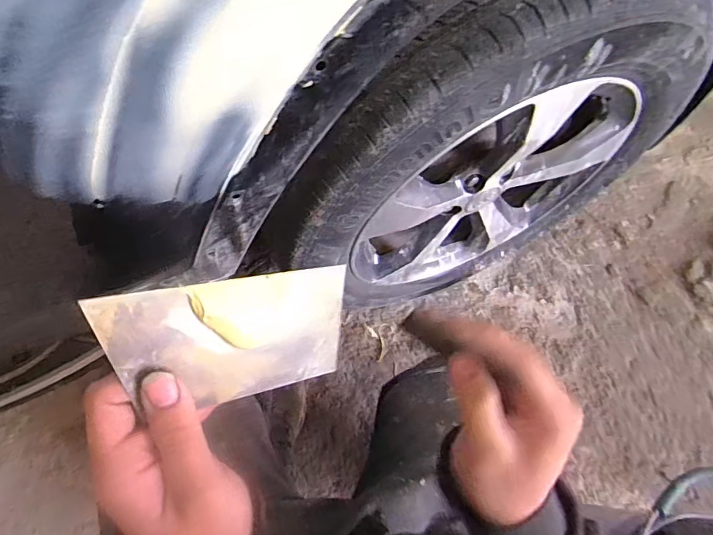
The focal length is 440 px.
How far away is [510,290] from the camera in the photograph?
110.9 cm

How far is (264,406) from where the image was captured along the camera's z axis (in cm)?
75.5

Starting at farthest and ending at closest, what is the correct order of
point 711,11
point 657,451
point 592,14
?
point 657,451, point 711,11, point 592,14

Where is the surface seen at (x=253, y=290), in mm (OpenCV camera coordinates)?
(-57, 13, 240)

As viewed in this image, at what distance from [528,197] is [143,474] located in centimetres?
89.1

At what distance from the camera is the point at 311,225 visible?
22.38 inches

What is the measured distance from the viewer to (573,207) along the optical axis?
0.94 metres

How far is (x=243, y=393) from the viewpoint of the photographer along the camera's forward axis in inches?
10.13

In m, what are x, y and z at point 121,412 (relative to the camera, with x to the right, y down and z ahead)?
(-0.118, 0.072, 0.211)

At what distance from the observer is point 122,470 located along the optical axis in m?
0.20

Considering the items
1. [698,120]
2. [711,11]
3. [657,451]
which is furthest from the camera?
[698,120]

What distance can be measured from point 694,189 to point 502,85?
1.18 meters

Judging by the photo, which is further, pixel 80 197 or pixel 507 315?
pixel 507 315

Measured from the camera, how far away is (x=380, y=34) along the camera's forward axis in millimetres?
304

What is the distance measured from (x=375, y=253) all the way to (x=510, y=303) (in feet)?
1.44

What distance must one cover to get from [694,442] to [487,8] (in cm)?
100.9

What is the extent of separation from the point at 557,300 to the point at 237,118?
3.291ft

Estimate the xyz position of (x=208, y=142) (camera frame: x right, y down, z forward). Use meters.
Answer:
(-0.106, -0.088, 0.304)

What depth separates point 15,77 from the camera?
21.2cm

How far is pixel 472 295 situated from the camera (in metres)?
1.09

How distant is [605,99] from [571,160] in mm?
122

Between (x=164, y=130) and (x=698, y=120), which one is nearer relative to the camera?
(x=164, y=130)

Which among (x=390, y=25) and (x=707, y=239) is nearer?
(x=390, y=25)
